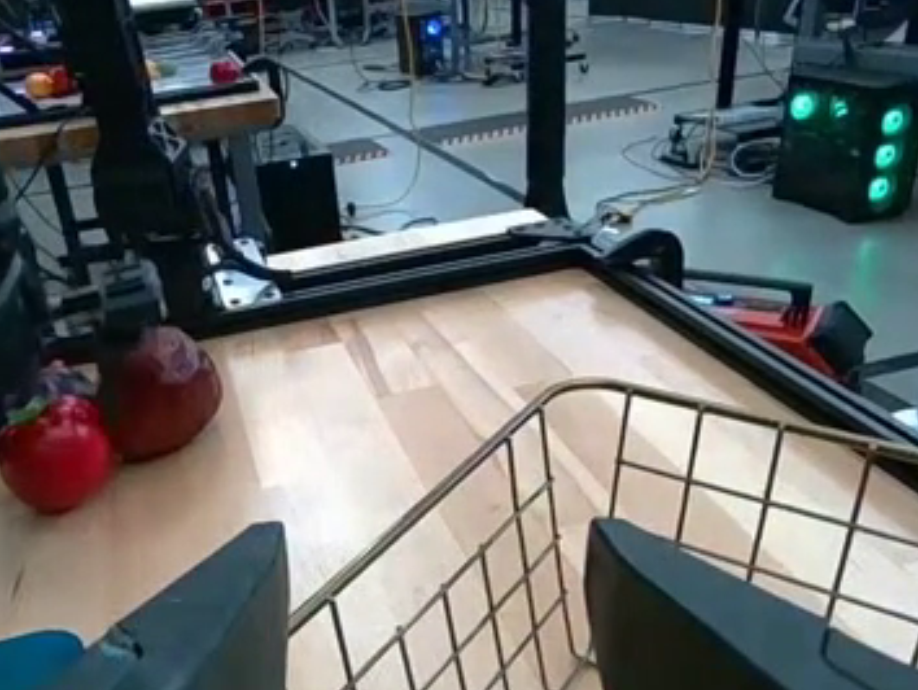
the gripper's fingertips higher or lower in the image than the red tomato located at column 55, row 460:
lower
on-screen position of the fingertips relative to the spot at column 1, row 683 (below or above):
above
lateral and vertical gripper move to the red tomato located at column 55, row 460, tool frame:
185 mm to the left, 138 mm down
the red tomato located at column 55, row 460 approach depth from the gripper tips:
362 mm
